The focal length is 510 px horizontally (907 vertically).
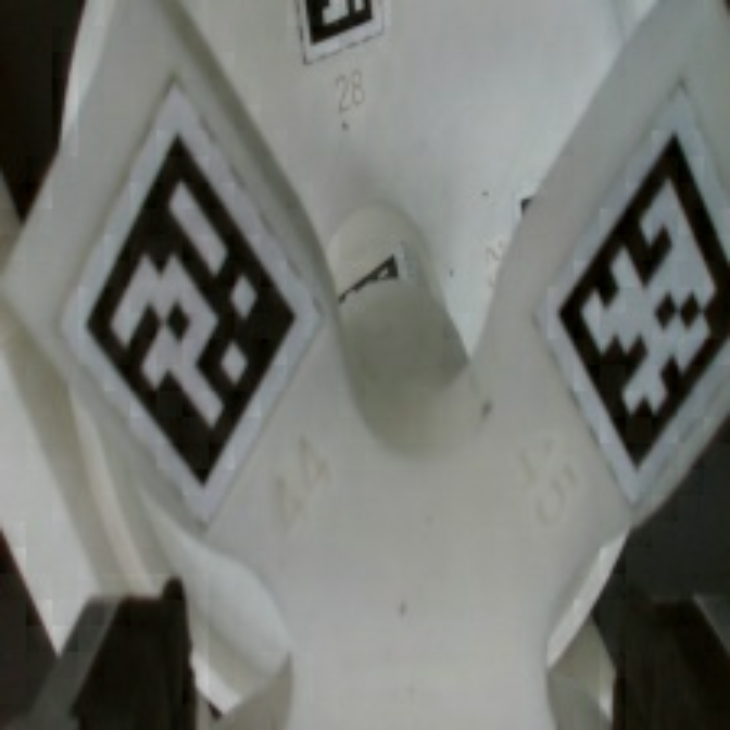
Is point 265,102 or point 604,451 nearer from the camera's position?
point 604,451

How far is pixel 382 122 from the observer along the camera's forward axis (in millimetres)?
168

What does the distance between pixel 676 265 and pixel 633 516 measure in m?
0.022

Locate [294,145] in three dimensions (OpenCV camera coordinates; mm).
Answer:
(-25, -39, 168)

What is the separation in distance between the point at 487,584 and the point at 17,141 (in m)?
0.168

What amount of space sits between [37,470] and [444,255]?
0.135m

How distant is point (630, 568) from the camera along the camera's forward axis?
0.212m

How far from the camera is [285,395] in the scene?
0.073m

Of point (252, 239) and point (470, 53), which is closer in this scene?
point (252, 239)

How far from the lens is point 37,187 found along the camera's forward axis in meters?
0.169

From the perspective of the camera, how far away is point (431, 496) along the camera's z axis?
7.7cm

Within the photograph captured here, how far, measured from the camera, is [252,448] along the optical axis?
0.074 meters

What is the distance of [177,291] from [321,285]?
0.75 inches

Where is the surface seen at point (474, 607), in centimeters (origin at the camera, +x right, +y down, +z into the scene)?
(1.6, 2.2, 8.0)

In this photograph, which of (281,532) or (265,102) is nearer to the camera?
(281,532)

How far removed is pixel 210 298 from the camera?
0.228 feet

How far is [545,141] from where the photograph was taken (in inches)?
6.79

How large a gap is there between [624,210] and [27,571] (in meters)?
0.177

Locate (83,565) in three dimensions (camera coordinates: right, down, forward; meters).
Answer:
(-0.092, 0.037, 0.165)

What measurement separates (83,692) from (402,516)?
0.144 ft

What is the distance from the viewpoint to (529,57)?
167 millimetres
